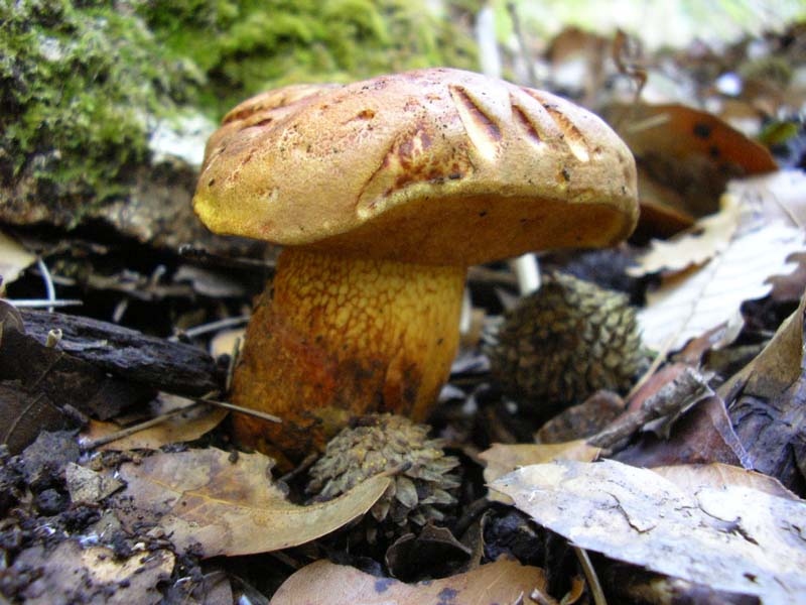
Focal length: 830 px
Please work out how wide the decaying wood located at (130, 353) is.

9mm.

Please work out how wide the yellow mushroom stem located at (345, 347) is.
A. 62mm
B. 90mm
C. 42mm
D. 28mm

C. 42mm

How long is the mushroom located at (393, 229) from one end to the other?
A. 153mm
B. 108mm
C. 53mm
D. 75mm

D. 75mm

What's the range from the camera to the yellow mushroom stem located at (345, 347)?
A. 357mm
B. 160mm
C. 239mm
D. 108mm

B. 160mm

